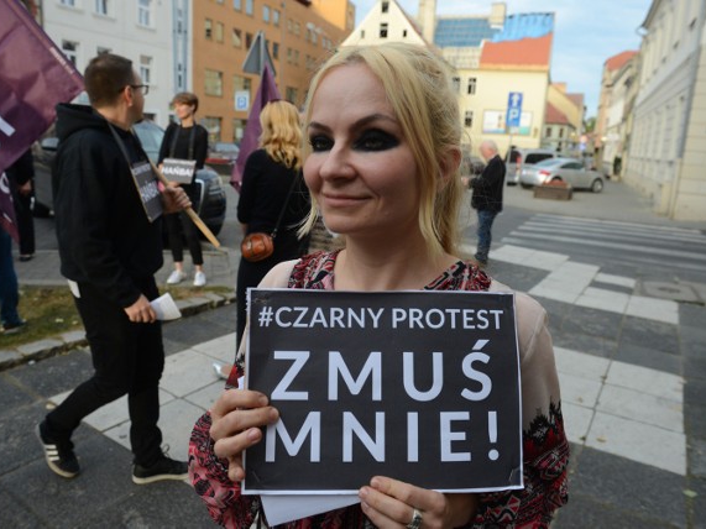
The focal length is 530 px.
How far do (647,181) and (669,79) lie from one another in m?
5.42

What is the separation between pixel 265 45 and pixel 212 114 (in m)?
38.8

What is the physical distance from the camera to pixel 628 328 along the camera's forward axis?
20.3 feet

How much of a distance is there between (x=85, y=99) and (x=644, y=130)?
2988 centimetres

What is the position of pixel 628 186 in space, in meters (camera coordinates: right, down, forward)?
(17.49, -4.98, 33.68)

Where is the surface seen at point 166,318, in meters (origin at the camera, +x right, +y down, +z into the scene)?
(-0.96, 0.28, 2.68)

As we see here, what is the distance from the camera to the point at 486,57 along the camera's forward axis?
183 feet

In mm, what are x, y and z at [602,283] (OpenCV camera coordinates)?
(3916, 301, 8319)

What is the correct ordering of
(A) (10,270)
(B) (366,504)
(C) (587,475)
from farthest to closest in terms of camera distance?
(A) (10,270) → (C) (587,475) → (B) (366,504)

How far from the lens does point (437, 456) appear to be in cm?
112

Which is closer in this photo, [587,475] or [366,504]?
[366,504]

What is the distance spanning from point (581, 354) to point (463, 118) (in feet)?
14.9

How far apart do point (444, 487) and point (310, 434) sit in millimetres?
300

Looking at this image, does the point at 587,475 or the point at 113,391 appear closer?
the point at 113,391

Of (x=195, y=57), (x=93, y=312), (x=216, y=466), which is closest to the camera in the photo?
(x=216, y=466)

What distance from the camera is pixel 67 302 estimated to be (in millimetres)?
5571

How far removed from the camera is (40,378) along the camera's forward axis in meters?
3.97

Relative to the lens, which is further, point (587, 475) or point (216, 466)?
point (587, 475)

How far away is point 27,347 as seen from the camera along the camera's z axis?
4295mm

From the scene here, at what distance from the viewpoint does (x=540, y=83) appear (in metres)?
52.8

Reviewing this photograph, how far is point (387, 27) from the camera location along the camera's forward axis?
175 feet

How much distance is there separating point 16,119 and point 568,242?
1121 centimetres

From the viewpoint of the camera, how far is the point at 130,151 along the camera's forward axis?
2.78 m
